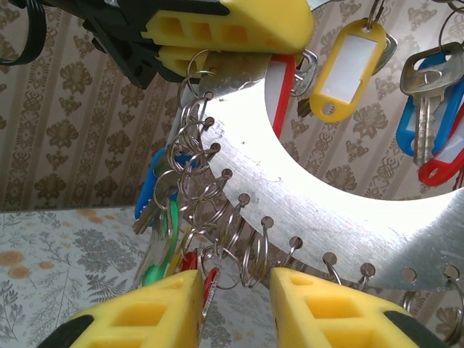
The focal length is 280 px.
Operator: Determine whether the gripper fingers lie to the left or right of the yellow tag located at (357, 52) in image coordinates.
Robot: left
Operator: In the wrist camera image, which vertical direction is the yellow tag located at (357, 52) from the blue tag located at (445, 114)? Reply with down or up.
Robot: up
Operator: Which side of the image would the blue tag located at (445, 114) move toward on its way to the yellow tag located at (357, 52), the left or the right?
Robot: left
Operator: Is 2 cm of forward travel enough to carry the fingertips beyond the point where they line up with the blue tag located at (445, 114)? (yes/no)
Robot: No.
